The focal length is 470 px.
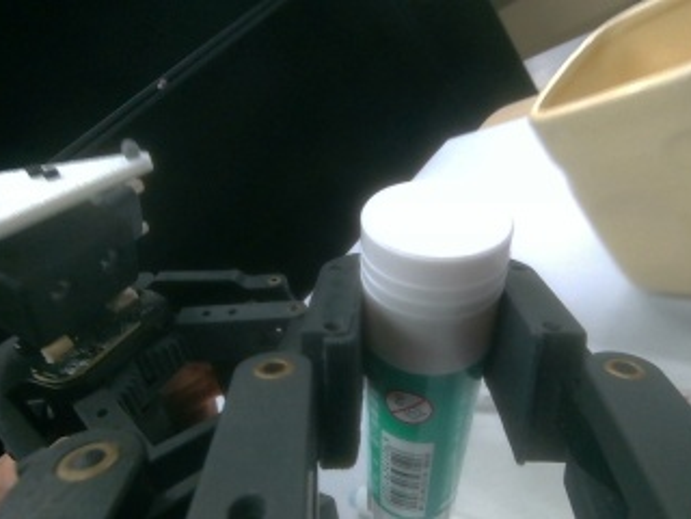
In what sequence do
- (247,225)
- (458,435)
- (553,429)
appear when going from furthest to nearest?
(247,225)
(458,435)
(553,429)

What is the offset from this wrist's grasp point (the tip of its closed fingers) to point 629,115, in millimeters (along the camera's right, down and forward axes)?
(81, -57, 44)

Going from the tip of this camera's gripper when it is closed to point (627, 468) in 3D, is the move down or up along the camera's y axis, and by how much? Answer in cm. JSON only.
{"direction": "down", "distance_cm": 1.8}

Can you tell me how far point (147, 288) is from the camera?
0.192 m

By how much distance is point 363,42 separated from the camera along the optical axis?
132.9 centimetres

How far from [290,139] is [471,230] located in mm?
1229

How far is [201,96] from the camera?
1.181m

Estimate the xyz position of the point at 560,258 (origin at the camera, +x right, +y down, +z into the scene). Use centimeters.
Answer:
(13.8, -0.1, 29.0)

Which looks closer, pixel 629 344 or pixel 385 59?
pixel 629 344

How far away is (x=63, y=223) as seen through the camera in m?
0.163

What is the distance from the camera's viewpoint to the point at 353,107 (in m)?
1.319

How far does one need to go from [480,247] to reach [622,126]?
0.123 meters

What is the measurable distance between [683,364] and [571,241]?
125 millimetres

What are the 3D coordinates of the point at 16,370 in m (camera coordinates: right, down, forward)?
(-0.104, 0.035, 0.156)

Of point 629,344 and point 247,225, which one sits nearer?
point 629,344

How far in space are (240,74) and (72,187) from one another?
3.800ft

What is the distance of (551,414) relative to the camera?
0.240 ft

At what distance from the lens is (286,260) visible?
1255mm

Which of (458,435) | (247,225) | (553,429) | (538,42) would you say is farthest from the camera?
(538,42)

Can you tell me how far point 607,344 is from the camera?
0.218 m

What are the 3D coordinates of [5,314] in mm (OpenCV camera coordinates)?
(-104, 17, 152)

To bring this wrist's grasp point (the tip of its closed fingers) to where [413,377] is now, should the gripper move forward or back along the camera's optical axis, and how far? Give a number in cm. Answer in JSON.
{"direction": "back", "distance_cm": 2.6}

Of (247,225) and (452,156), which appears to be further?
(247,225)

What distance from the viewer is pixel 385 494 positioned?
0.383 ft

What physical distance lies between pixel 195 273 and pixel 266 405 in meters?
0.148

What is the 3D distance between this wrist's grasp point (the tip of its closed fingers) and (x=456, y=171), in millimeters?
441
